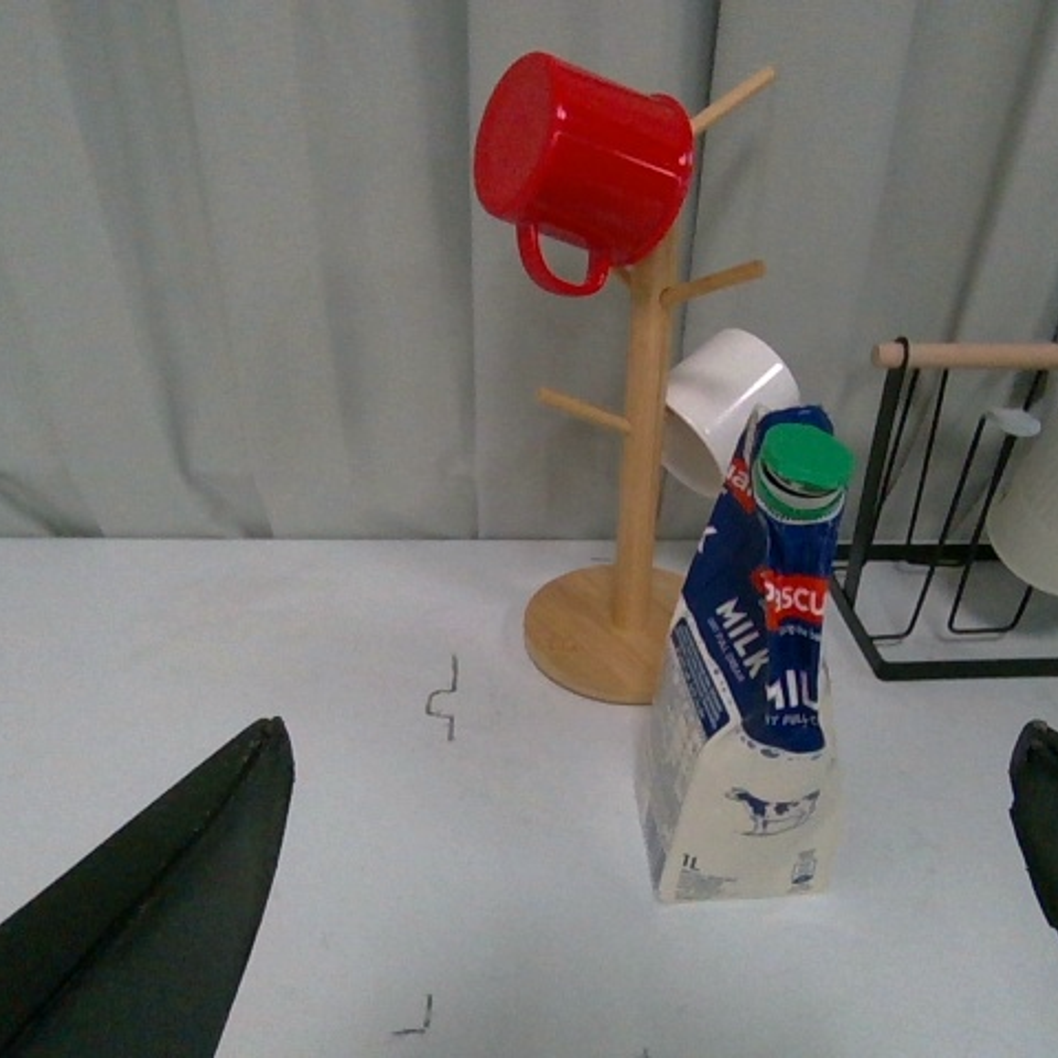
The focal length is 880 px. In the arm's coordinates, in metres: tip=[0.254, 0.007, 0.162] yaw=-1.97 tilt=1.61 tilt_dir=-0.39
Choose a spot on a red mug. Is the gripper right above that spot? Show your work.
Red mug: pixel (583, 159)
Going straight down, the gripper lands: below the picture
Offset right in the picture ≈ 0.000 m
Offset up in the picture ≈ 0.295 m
Picture right, in the arm's axes = (cos(yaw), sin(yaw)) = (cos(-1.97), sin(-1.97)) = (-0.389, -0.921)
Picture up, in the arm's axes = (-sin(yaw), cos(yaw)) = (0.921, -0.389)
Move = offset right × picture right + offset up × picture up = 0.000 × (-0.389, -0.921) + 0.295 × (0.921, -0.389) = (0.272, -0.115) m
Target = tip + move = (0.254, 0.007) + (0.272, -0.115) = (0.526, -0.108) m
Distance to move = √(0.272² + (-0.115)²) = 0.295 m
Lined up (within 0.02 m)? 0.295 ≥ 0.02, so no
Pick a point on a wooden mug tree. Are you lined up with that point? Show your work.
Wooden mug tree: pixel (596, 622)
Going straight down, the gripper lands: below the picture
Offset right in the picture ≈ 0.023 m
Offset up in the picture ≈ 0.364 m
Picture right, in the arm's axes = (cos(yaw), sin(yaw)) = (cos(-1.97), sin(-1.97)) = (-0.389, -0.921)
Picture up, in the arm's axes = (-sin(yaw), cos(yaw)) = (0.921, -0.389)
Move = offset right × picture right + offset up × picture up = 0.023 × (-0.389, -0.921) + 0.364 × (0.921, -0.389) = (0.326, -0.163) m
Target = tip + move = (0.254, 0.007) + (0.326, -0.163) = (0.580, -0.156) m
Distance to move = √(0.326² + (-0.163)²) = 0.364 m
Lined up (within 0.02 m)? 0.364 ≥ 0.02, so no
